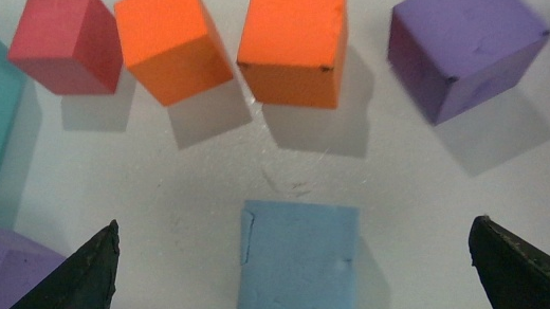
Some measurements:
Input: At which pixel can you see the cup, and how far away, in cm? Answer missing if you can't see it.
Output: missing
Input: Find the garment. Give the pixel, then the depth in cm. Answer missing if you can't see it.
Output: missing
